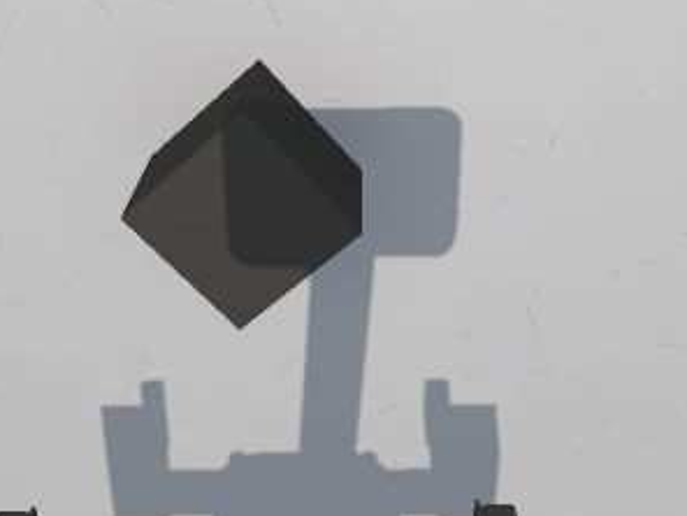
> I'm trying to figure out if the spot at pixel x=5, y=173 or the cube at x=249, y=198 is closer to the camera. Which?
The cube at x=249, y=198
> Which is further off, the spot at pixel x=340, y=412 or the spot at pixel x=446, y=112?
The spot at pixel x=340, y=412
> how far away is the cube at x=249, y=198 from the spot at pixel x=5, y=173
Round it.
8 centimeters
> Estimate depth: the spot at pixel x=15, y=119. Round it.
26 centimeters
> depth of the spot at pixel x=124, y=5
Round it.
25 centimeters
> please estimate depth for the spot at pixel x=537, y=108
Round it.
26 centimeters
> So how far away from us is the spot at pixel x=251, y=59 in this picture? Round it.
25 centimeters
